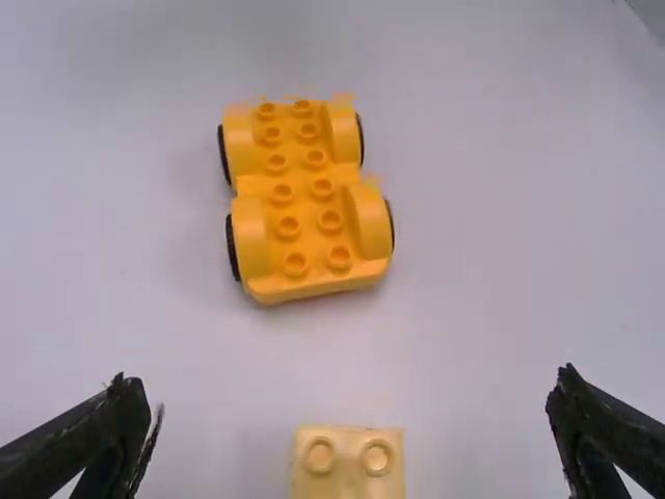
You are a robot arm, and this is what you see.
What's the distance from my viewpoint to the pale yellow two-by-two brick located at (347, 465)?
114 mm
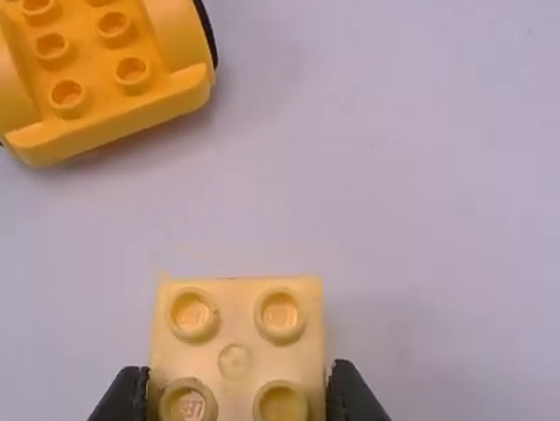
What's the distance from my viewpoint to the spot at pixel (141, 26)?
132 mm
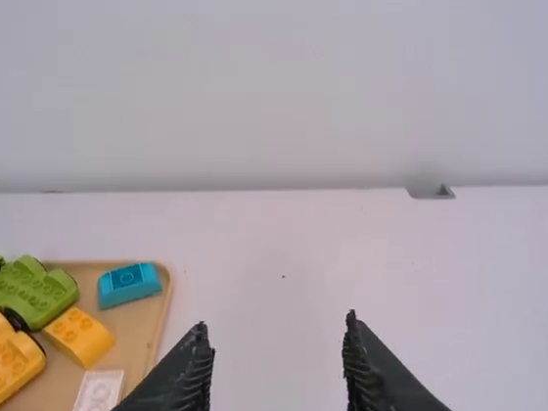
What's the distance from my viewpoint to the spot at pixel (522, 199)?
554 mm
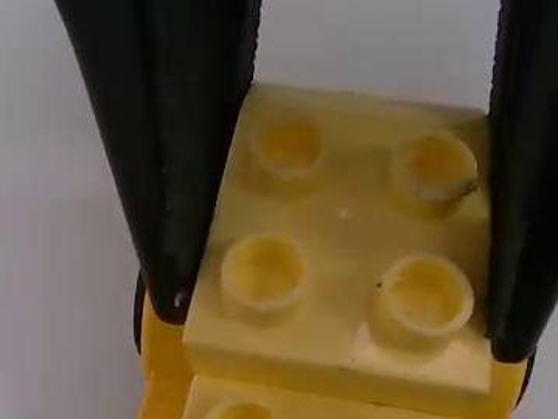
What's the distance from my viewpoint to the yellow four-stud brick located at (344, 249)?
69 mm
